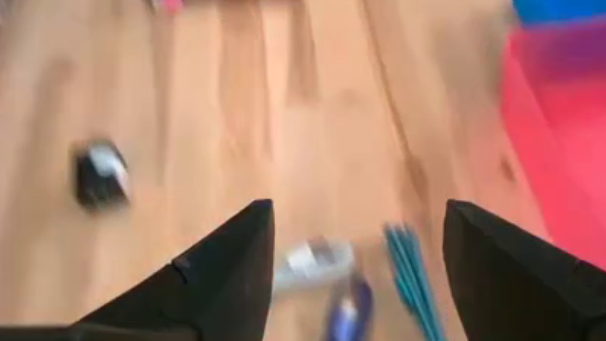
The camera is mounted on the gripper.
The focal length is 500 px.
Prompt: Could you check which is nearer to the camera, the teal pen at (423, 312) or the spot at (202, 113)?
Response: The teal pen at (423, 312).

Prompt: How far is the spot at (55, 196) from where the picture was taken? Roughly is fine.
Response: 39 cm.

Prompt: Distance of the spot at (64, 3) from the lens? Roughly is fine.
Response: 51 cm.

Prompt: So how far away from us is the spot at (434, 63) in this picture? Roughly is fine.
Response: 42 cm.

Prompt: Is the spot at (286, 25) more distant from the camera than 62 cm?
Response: No.

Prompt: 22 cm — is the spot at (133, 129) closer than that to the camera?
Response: No.

